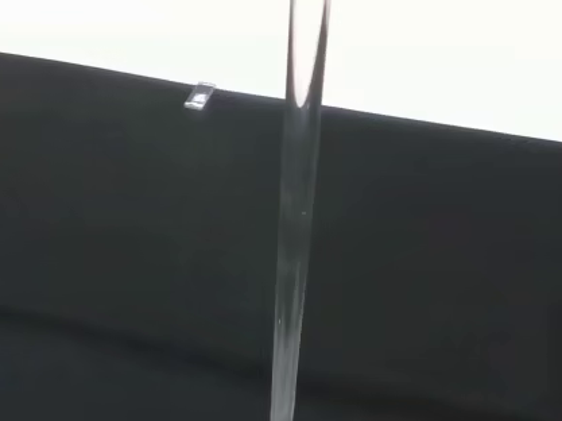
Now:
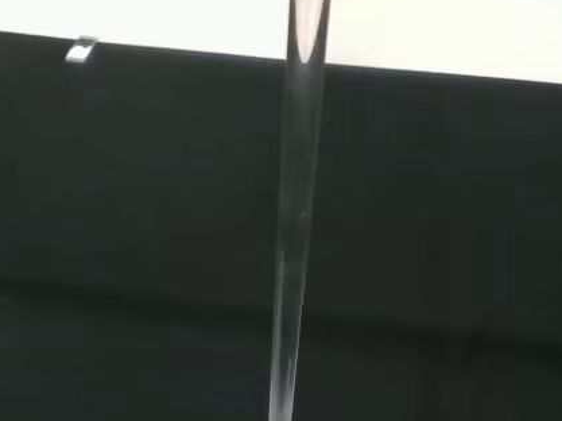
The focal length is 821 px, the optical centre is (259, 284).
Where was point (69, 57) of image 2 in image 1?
[188, 104]
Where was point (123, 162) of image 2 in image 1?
[237, 218]
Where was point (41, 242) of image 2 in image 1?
[153, 297]
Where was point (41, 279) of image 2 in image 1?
[152, 337]
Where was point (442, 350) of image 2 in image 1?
out of view
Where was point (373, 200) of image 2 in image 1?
[495, 278]
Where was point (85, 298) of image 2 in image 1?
[196, 361]
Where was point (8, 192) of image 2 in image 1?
[123, 241]
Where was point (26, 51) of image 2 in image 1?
[145, 95]
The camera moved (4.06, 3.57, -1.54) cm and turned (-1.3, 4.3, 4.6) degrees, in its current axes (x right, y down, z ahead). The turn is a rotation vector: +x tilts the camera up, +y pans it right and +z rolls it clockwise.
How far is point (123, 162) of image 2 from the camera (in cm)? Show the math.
Same point in image 1: (237, 218)
Lens distortion: small
With the camera's turn undone = (237, 218) rotated by (1.3, -4.3, -4.6) degrees = (169, 203)
Disparity in x = 169 - 123 = 46 px
Pixels from centre = 169 - 259 = -90 px
Depth = (focal length * move right - pixels from centre * move ahead) / disparity = (821 * 4.06 - (-90) * (-1.54)) / 46 = (3333.26 - 138.6) / 46 = 3194.66 / 46 = 69.4 cm
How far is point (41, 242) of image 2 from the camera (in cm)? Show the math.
Same point in image 1: (153, 297)
Lens distortion: small
With the camera's turn undone = (153, 297) rotated by (1.3, -4.3, -4.6) degrees = (90, 289)
Disparity in x = 90 - 41 = 49 px
Pixels from centre = 90 - 259 = -169 px
Depth = (focal length * move right - pixels from centre * move ahead) / disparity = (821 * 4.06 - (-169) * (-1.54)) / 49 = (3333.26 - 260.26) / 49 = 3073 / 49 = 62.7 cm
